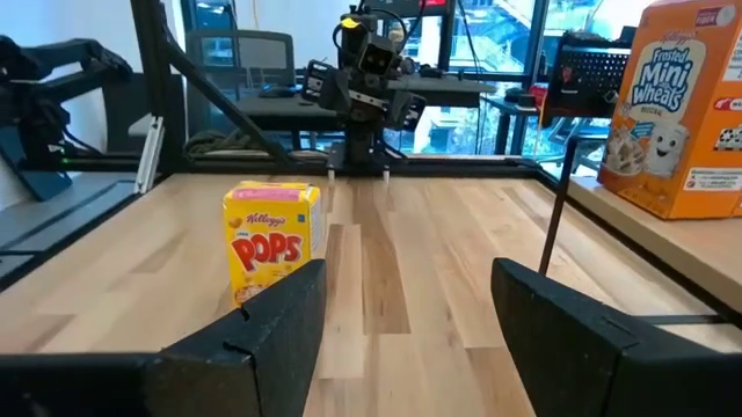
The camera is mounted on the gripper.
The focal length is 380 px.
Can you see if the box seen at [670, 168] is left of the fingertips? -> no
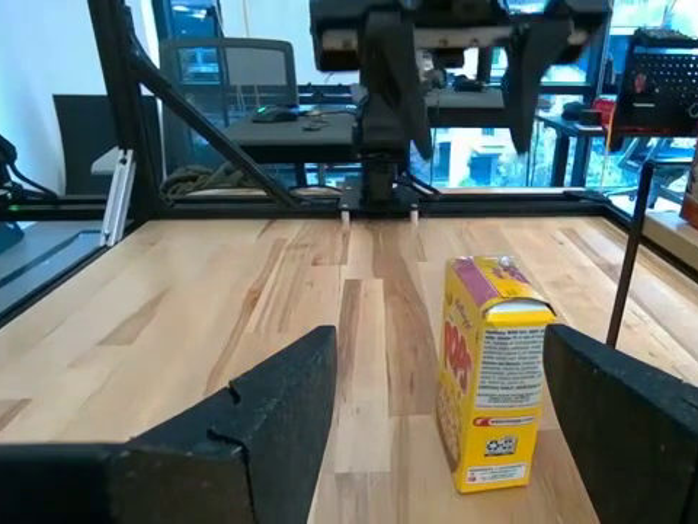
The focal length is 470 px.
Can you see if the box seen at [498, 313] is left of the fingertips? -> no
